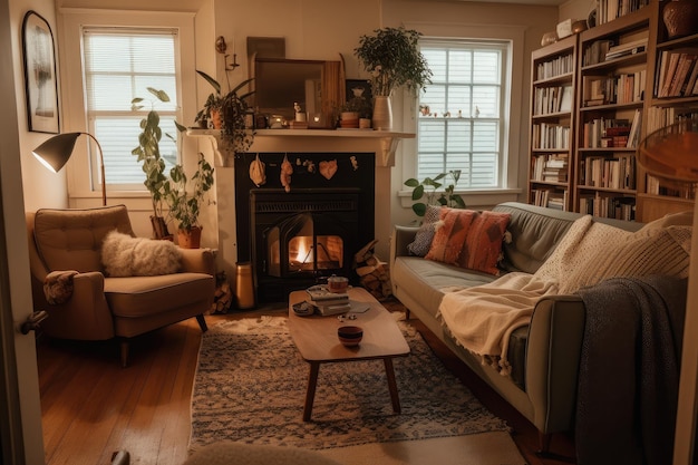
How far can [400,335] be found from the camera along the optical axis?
255 centimetres

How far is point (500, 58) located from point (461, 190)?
129 cm

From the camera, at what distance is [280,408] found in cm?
261

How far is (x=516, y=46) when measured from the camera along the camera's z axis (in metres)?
5.17

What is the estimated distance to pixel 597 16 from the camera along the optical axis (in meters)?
4.22

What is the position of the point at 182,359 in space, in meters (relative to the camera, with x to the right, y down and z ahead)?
(-0.99, 0.76, 3.29)

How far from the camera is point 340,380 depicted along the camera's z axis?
2.92 meters

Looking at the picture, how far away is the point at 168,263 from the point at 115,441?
1.45m

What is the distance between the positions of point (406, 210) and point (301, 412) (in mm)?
2915

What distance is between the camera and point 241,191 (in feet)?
14.6

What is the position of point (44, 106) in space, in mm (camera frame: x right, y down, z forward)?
(-2224, -919, 4035)

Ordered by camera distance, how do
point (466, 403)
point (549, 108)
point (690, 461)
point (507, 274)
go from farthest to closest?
point (549, 108), point (507, 274), point (466, 403), point (690, 461)

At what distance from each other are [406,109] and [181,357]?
2963 millimetres

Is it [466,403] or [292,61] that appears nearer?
[466,403]

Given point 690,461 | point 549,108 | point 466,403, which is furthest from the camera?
point 549,108

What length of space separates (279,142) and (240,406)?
2.39 m

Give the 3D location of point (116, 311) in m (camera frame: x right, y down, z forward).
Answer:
(-1.32, 0.45, 3.15)

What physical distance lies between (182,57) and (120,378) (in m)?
2.77

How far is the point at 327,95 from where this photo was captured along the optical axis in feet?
14.8

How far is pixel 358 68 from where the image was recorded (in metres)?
4.54

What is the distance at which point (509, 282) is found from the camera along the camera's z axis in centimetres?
305

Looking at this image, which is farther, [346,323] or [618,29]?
[618,29]
